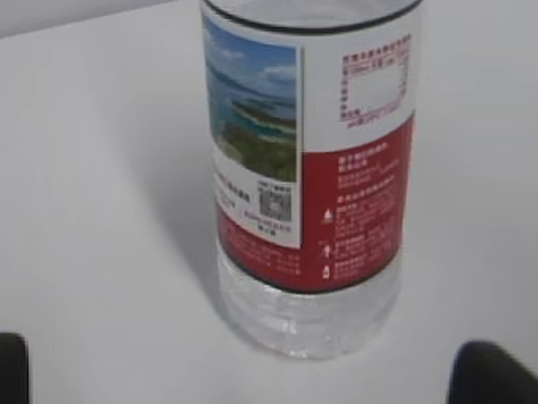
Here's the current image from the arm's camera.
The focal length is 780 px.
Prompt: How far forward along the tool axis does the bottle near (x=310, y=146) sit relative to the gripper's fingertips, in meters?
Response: Approximately 0.089 m.

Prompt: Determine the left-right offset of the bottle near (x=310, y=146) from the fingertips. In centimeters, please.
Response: 1.8 cm right.

